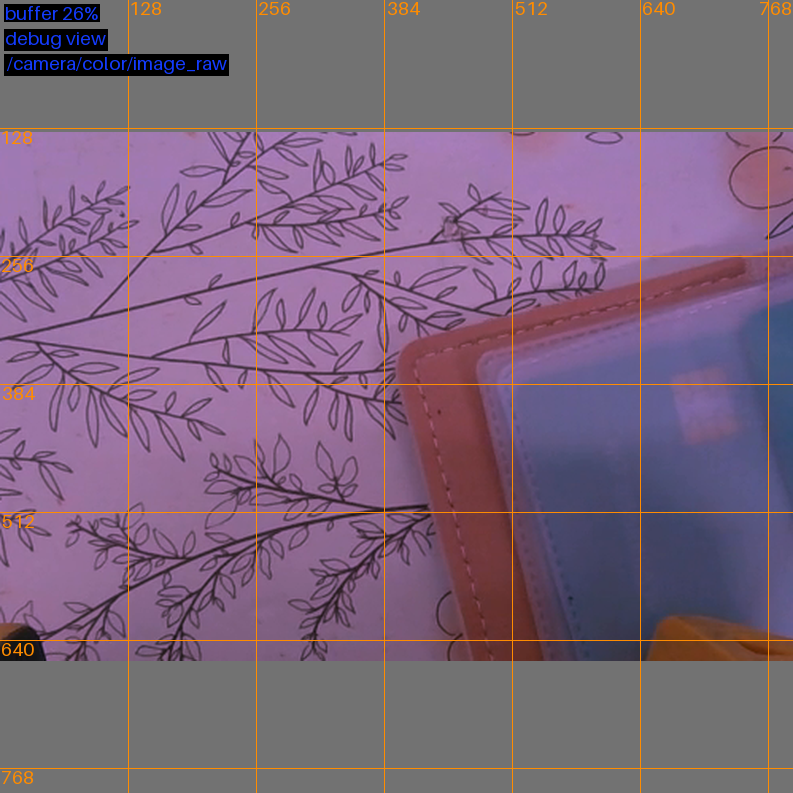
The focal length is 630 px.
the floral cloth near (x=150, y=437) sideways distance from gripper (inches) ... left: 1.4
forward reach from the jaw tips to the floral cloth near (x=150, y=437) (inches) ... 1.1
